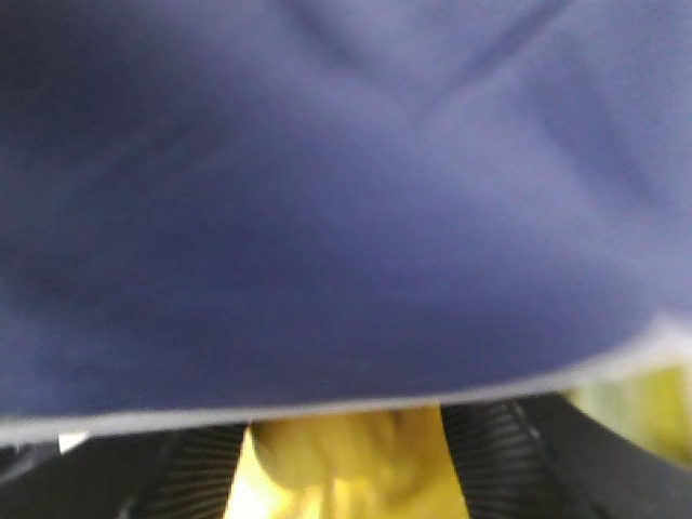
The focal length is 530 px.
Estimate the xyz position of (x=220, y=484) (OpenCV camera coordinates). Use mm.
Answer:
(-23, 43, 94)

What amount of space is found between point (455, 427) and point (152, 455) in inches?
2.41

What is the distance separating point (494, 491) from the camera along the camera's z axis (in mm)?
85

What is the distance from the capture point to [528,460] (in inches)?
2.77

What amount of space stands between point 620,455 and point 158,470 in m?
0.058

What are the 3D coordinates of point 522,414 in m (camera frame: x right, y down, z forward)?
(0.026, 0.026, 0.079)

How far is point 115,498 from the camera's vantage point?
5.8 cm

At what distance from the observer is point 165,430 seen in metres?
0.075

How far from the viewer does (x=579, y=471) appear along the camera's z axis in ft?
0.210

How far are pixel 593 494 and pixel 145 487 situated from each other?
5.0 centimetres

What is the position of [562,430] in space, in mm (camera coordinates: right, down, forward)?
(30, 27, 74)

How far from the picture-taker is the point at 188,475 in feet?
0.250

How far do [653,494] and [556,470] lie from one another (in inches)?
0.41

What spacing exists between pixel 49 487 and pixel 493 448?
0.062 metres

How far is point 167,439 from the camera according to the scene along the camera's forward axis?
7.4 centimetres

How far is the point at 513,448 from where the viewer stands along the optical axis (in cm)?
7.6

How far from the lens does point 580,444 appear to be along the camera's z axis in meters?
0.071
